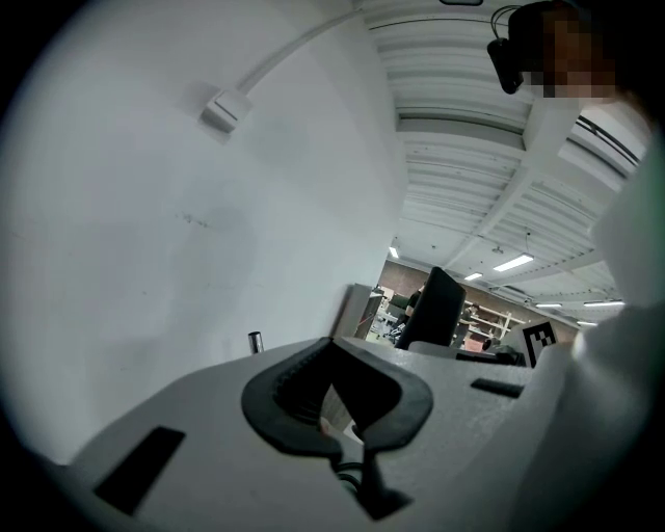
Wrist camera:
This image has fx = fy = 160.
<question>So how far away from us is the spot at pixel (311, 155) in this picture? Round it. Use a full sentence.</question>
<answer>From the viewpoint of this photo, the spot at pixel (311, 155) is 50 centimetres away.</answer>
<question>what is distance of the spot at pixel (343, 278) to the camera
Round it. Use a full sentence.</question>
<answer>The camera sees the spot at pixel (343, 278) at a depth of 105 centimetres.</answer>
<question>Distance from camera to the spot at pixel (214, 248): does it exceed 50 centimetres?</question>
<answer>No</answer>
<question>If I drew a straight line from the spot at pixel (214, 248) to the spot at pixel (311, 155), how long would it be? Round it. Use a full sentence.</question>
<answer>A straight line from the spot at pixel (214, 248) to the spot at pixel (311, 155) would be 45 centimetres long.</answer>
